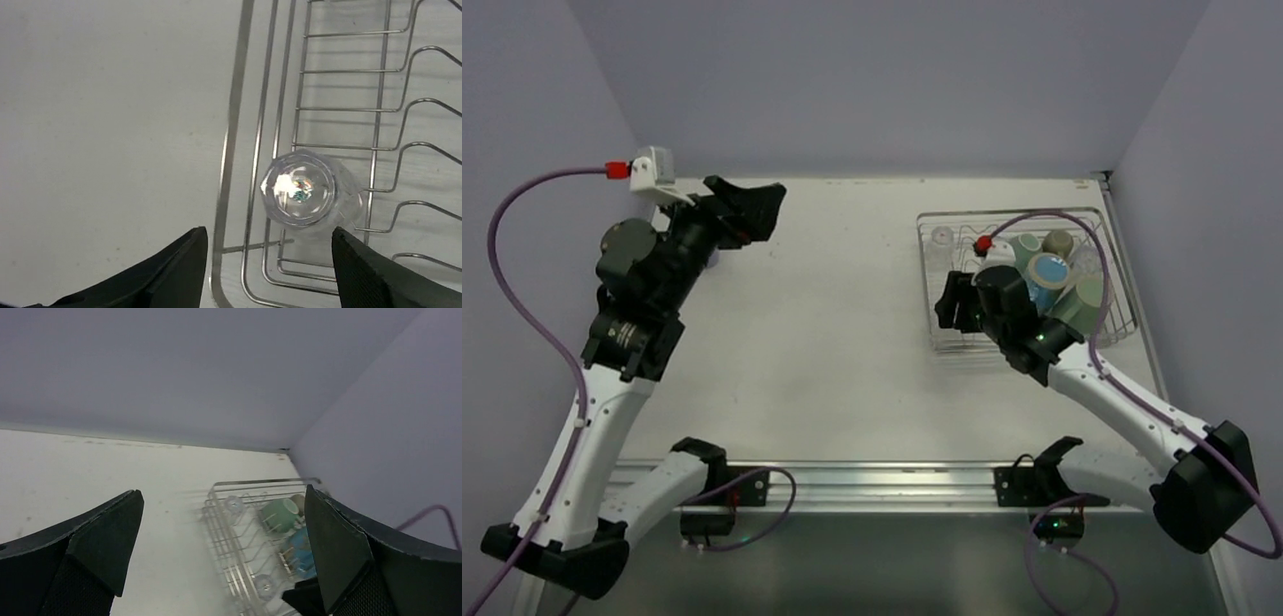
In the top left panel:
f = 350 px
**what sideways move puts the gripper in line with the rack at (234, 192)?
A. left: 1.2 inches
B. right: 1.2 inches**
A.

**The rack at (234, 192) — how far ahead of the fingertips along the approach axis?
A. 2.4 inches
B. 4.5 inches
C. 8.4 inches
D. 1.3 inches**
B.

